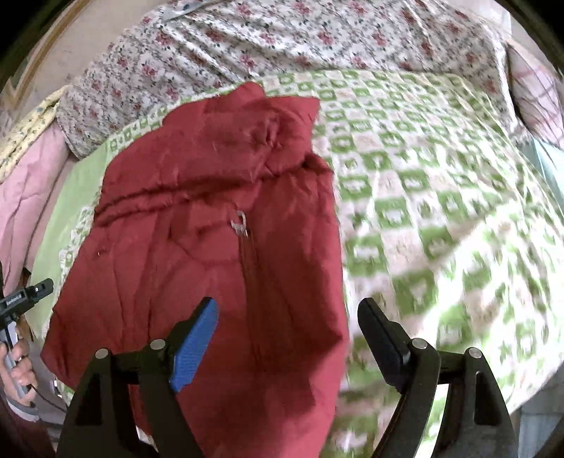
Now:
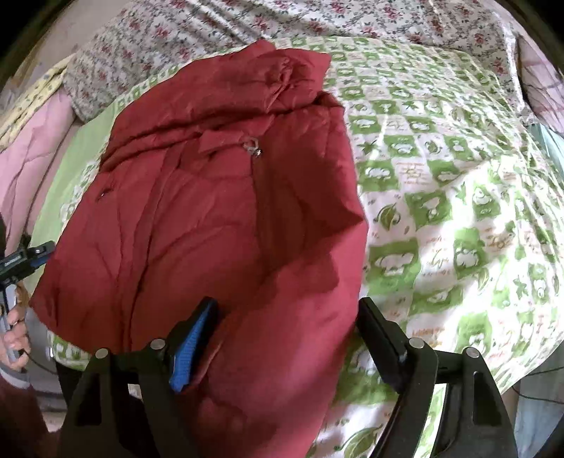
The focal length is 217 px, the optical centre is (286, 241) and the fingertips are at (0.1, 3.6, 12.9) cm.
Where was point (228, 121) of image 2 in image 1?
[215, 188]
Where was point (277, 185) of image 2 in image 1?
[265, 272]
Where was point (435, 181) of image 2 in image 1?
[425, 255]
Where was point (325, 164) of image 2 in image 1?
[311, 262]
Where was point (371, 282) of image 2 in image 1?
[352, 374]
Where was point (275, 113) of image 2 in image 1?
[262, 179]
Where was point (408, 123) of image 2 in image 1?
[400, 180]
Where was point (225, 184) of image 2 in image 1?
[216, 270]
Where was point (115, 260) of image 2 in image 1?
[118, 326]
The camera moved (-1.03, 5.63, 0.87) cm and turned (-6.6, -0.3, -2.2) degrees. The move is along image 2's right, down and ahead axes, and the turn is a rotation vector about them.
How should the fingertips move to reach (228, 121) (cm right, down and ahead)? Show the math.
In image 1: (215, 188)
Lens distortion: too large to triangulate
Depth ≈ 24.8 cm
Right of the camera ≈ -7.5 cm
Down from the camera ≈ -15.9 cm
From the fingertips = (right, down, depth) - fingertips = (-7.5, -15.9, 24.8) - (0.1, 3.6, 12.9) = (-7.6, -19.5, 11.9) cm
Is that point where the fingertips would close? no
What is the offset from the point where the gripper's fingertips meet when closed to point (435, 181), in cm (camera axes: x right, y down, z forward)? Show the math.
In image 1: (425, 255)
Lens distortion: too large to triangulate
Depth ≈ 16.9 cm
Right of the camera ≈ 14.5 cm
Down from the camera ≈ -5.9 cm
From the fingertips = (right, down, depth) - fingertips = (14.5, -5.9, 16.9) - (0.1, 3.6, 12.9) = (14.4, -9.5, 4.0) cm
Is that point where the fingertips would close? no
